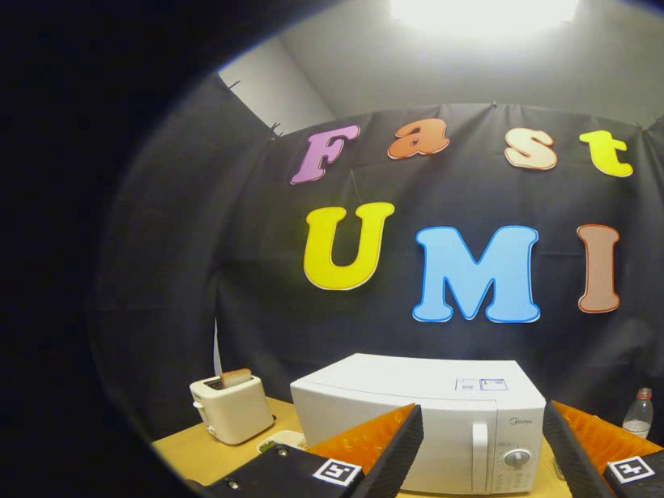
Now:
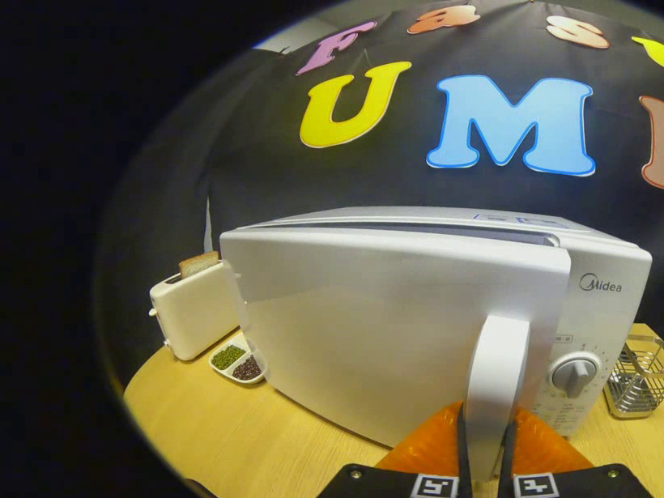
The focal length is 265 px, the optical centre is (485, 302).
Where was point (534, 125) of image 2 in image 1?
[492, 281]
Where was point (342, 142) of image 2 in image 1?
[344, 289]
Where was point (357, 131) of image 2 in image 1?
[355, 280]
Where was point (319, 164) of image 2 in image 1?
[321, 297]
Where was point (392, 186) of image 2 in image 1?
[387, 331]
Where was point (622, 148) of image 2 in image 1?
[561, 287]
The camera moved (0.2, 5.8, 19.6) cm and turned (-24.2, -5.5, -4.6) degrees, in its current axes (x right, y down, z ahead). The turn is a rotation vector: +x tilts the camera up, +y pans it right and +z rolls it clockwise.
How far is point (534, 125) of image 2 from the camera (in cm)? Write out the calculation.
Same point in image 1: (492, 281)
Lens distortion: too large to triangulate
Depth by eye ≈ 40.7 cm
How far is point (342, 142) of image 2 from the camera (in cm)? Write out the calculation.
Same point in image 1: (344, 289)
Lens distortion: too large to triangulate
Depth by eye ≈ 43.7 cm
